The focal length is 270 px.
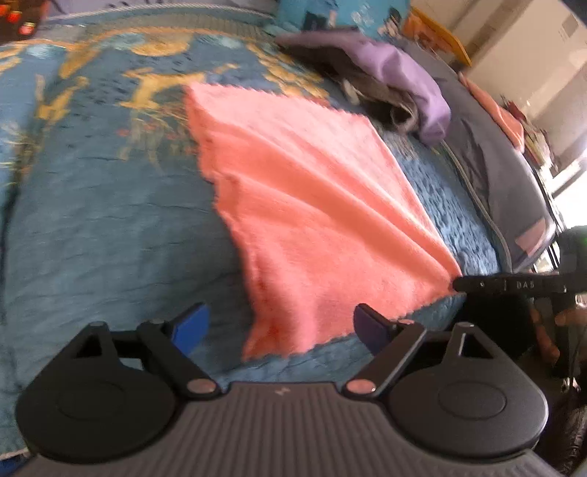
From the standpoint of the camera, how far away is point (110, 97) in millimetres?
232

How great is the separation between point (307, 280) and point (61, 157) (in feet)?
0.821

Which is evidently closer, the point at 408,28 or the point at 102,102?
the point at 102,102

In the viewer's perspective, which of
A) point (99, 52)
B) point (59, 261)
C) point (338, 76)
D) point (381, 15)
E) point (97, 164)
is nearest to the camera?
point (59, 261)

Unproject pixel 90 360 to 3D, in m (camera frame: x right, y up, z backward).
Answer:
(-0.054, -0.034, -0.058)

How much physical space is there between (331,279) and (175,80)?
29.1cm

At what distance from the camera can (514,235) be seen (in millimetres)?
463

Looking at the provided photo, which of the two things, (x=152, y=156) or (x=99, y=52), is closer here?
(x=152, y=156)

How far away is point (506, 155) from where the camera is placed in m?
0.461

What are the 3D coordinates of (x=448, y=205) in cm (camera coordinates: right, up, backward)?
(29.6, 6.2, -41.5)

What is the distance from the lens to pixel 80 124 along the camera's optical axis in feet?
0.672

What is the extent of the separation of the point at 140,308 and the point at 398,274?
0.761 feet

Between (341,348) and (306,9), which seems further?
(306,9)

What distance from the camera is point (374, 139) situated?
36.7 cm

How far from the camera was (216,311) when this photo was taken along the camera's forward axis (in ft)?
0.590

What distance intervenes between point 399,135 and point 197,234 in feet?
1.425

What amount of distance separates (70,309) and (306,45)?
19.91 inches

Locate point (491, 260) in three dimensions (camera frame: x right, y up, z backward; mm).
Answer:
(427, -41, -430)

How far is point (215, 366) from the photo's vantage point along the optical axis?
161 millimetres

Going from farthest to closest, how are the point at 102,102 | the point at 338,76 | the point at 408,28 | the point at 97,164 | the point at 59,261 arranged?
the point at 408,28, the point at 338,76, the point at 102,102, the point at 97,164, the point at 59,261

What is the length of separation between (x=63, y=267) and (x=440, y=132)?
650 mm

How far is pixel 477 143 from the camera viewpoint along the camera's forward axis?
0.512 metres

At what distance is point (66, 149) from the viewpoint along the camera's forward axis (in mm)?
189
